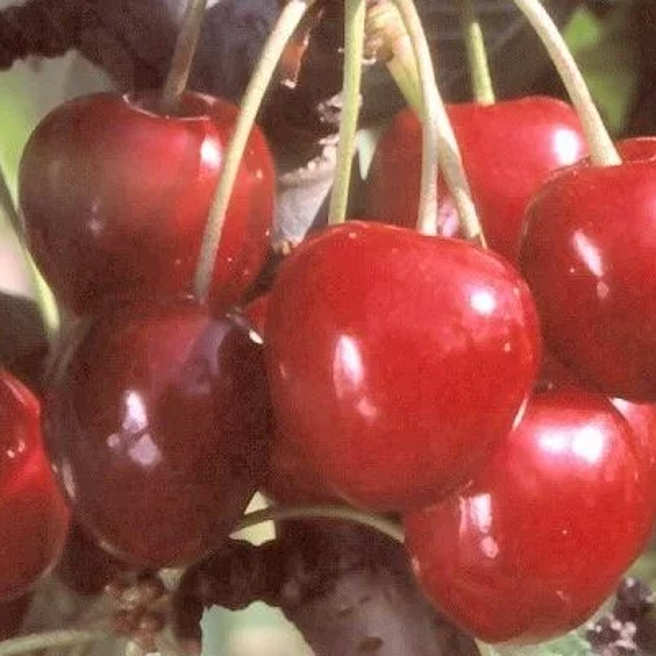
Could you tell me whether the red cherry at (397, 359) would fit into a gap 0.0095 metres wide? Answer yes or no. no
